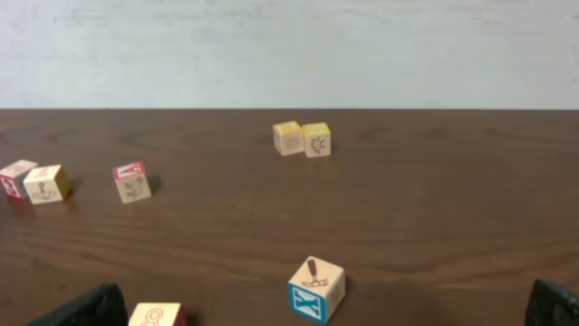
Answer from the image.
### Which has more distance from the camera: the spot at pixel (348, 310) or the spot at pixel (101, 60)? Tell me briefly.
The spot at pixel (101, 60) is further.

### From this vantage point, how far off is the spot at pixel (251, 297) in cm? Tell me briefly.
I'd say 31.1 centimeters.

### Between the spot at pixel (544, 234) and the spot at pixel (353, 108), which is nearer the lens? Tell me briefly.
The nearer one is the spot at pixel (544, 234).

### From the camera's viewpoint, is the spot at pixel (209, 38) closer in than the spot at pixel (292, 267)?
no

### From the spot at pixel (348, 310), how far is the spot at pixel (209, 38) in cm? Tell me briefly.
About 42.5 centimeters apart.

